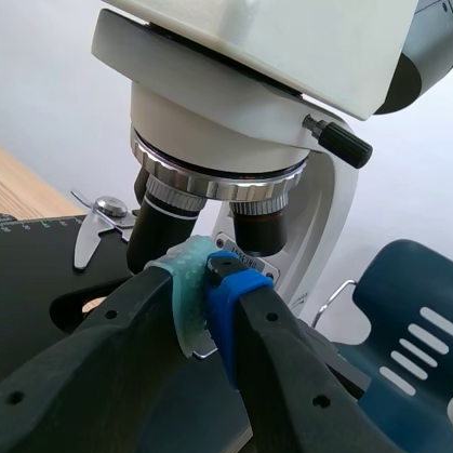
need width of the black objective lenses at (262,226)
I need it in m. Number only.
0.020

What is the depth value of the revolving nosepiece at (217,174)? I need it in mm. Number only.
139

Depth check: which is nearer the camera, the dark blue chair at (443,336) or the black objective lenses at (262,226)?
black objective lenses

